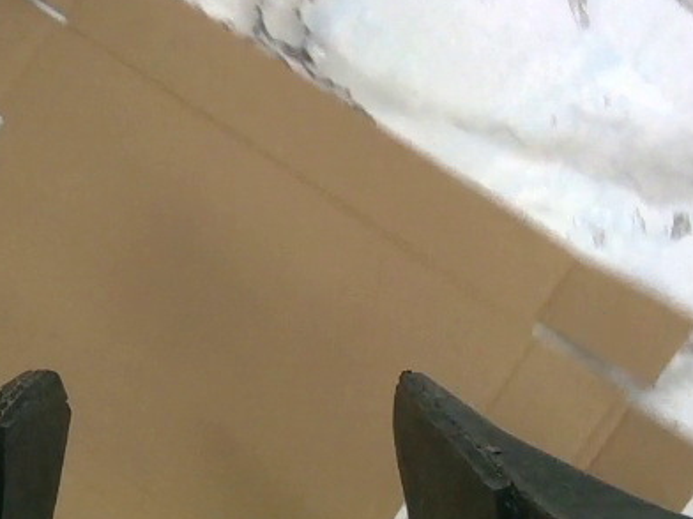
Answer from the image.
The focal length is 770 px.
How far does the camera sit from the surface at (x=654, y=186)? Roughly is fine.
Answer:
approximately 26 cm
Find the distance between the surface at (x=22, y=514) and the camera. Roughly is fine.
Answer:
approximately 11 cm
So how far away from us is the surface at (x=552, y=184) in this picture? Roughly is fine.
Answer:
approximately 26 cm
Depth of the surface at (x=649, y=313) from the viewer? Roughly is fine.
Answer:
approximately 26 cm
